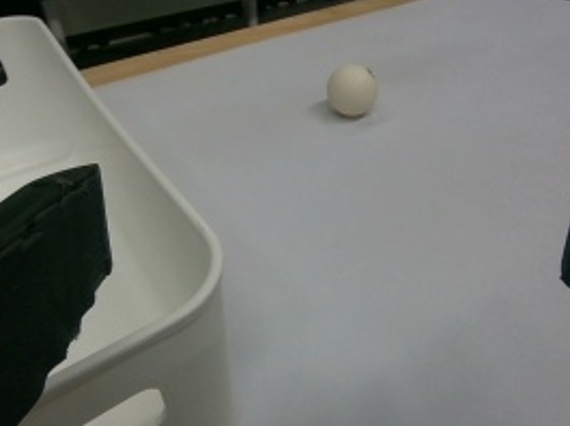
How far are the ball at (x=351, y=91) and the bin at (x=181, y=222) from each other? 234 mm
The ball width? 38 mm
For the ball and the bin, which is farther from the camera? The ball
